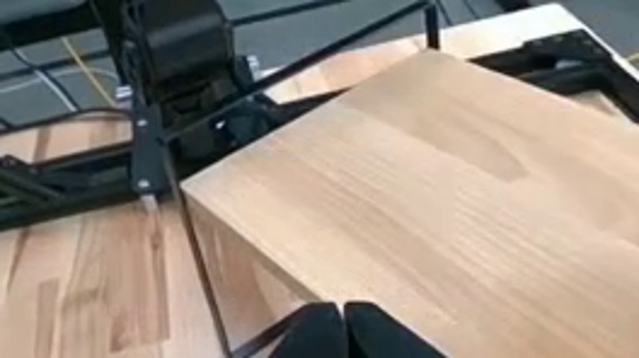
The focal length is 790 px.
Operator: What's nearer the camera in this picture, the surface at (93, 201) or the surface at (470, 344)?
Robot: surface at (470, 344)
Operator: Distance of the surface at (139, 61) from the lens (millimeters)? Just the number.
Robot: 627
Operator: Check which of the surface at (148, 52) and the surface at (327, 172) is farther from the camera.
Robot: surface at (148, 52)
Operator: What's the depth to the surface at (514, 112) (millimeters)? Just the number.
Robot: 442
Operator: Camera distance of the surface at (20, 226) (millimeters)? Just the number.
Robot: 679
Operator: Q: distance between the surface at (93, 201) and the surface at (20, 226) (millimeters)? Just the number.
Robot: 69
